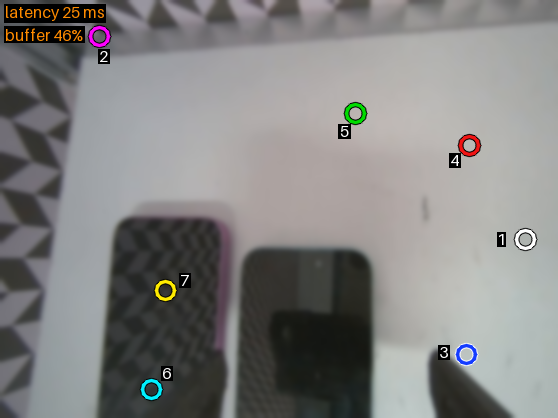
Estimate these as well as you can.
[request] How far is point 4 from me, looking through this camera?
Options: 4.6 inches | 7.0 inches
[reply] 4.6 inches
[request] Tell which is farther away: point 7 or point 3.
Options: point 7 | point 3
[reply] point 7
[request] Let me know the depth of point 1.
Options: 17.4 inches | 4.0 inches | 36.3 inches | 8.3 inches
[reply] 4.0 inches
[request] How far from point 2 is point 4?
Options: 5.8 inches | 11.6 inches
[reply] 11.6 inches
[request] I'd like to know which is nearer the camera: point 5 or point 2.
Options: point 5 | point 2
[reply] point 5
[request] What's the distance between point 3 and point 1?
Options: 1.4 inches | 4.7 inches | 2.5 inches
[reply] 2.5 inches
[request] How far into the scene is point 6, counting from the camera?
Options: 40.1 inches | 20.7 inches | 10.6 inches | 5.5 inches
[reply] 5.5 inches
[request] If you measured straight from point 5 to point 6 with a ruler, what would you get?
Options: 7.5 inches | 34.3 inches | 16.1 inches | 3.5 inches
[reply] 7.5 inches
